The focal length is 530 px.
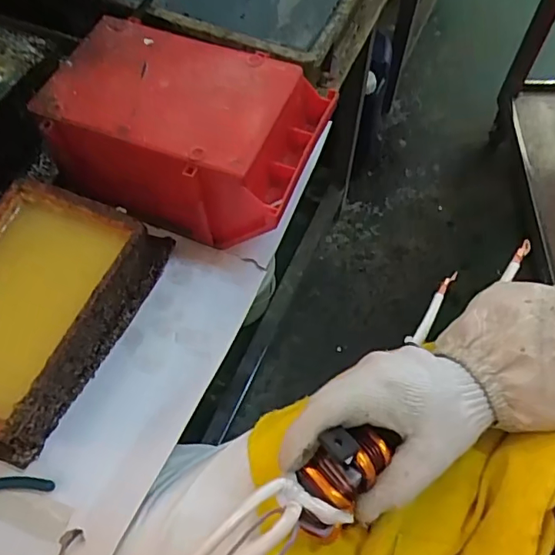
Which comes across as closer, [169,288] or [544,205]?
[169,288]

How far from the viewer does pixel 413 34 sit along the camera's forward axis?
163.3 centimetres

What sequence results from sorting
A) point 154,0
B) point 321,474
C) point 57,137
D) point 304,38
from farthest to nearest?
point 304,38, point 154,0, point 57,137, point 321,474

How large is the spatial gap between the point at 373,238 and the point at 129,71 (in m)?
1.040

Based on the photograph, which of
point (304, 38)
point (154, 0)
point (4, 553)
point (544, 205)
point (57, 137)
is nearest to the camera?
point (4, 553)

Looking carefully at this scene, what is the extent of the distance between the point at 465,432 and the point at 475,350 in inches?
2.17

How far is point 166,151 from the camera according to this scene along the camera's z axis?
429 millimetres

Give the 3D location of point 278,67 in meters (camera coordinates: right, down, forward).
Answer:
(0.001, -0.186, 0.468)

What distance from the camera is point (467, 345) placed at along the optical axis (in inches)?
14.14

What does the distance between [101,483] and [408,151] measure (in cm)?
145.9

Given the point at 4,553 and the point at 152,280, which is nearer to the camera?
the point at 4,553

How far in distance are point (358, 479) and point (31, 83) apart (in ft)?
1.574

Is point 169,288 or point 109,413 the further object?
point 169,288

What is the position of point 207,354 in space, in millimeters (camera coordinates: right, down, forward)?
(-62, 68, 467)

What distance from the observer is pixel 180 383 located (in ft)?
1.499

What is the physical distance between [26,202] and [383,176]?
48.88 inches

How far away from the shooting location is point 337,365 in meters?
1.284

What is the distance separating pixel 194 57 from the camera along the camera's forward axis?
48.0 cm

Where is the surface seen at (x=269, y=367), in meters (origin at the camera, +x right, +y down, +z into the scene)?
(-0.020, 0.219, 1.280)

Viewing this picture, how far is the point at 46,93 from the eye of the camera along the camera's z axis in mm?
462

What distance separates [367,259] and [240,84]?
3.245ft

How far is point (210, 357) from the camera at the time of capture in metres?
0.465

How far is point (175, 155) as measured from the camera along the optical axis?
428 mm
